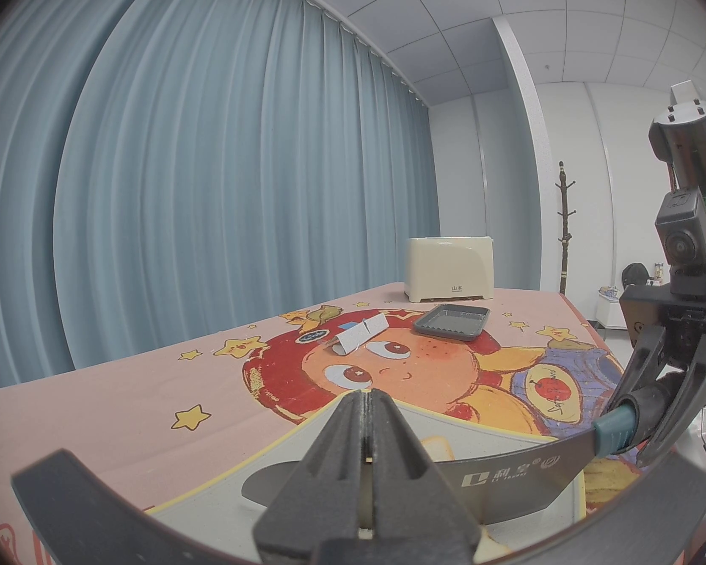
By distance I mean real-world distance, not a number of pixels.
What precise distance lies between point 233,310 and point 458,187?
2.79m

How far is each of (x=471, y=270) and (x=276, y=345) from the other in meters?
0.47

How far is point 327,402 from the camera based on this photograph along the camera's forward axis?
0.19m

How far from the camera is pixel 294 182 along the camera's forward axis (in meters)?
1.04

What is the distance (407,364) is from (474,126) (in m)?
3.18

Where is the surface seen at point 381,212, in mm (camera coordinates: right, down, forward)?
(221, -545, 1659)

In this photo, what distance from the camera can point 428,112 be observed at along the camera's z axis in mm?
2497

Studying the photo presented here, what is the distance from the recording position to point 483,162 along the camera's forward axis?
2219mm

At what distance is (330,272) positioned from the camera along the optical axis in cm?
127.8

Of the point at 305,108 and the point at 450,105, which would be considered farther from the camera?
the point at 450,105

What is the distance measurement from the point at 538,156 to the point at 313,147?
1.55 m

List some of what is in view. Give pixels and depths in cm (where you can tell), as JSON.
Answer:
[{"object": "knife", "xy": [507, 477]}, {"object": "cream toaster", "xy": [448, 268], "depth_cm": 51.4}, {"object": "dark grey tray-like plate", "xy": [450, 320], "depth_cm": 38.1}]

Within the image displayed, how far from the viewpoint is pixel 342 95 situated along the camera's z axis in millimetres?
1246

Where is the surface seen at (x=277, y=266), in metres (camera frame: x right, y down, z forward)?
(-0.363, -0.077, 1.037)

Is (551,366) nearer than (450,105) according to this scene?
Yes

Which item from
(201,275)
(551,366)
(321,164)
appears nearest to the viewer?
(551,366)

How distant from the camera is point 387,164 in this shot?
1.70 metres

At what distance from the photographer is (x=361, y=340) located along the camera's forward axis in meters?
0.31
